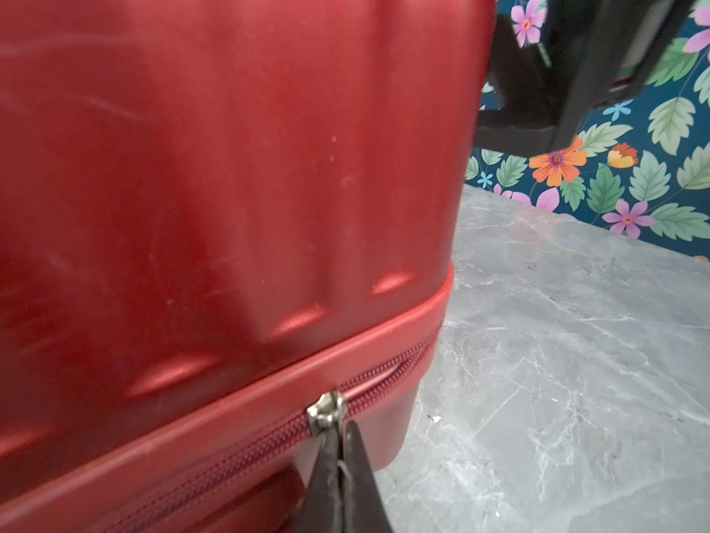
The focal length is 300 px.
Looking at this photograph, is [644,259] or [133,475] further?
[644,259]

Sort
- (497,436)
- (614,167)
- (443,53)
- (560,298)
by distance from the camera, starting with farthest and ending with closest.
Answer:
1. (614,167)
2. (560,298)
3. (497,436)
4. (443,53)

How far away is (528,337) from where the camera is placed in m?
0.29

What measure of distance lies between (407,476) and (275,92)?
0.22 meters

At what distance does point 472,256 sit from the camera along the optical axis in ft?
1.35

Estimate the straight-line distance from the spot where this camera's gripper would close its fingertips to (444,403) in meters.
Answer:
0.17

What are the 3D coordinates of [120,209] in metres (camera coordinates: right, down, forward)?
(-0.039, -0.009, 0.048)

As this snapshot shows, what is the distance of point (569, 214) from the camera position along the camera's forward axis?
53.4 centimetres

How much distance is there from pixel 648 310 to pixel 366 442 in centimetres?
37.7

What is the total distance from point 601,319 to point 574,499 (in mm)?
197

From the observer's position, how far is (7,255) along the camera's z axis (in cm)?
4.3

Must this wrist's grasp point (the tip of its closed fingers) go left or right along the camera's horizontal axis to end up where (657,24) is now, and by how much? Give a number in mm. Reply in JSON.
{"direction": "right", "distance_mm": 92}

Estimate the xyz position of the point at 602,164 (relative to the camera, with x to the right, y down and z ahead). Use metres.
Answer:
(0.393, -0.152, 0.482)

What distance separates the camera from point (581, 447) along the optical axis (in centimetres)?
21.3

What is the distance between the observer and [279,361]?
0.08 meters

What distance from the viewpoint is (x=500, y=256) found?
414 millimetres

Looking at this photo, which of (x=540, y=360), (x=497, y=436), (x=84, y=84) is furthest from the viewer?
(x=540, y=360)

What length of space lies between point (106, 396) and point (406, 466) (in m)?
0.19

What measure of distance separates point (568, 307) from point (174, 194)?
392 mm

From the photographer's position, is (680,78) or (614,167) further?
(614,167)

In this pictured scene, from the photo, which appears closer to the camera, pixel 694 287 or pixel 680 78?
pixel 694 287

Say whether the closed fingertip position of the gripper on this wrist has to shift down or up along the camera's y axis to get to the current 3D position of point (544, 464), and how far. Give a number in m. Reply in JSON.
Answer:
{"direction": "down", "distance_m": 0.075}

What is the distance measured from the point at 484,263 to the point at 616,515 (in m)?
0.26

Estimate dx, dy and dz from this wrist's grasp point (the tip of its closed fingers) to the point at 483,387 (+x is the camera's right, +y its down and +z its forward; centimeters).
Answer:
(11.1, 4.3, 15.6)

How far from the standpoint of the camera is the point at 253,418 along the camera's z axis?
0.268ft

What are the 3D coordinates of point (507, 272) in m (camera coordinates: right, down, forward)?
(0.194, 0.007, 0.383)

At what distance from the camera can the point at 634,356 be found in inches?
11.05
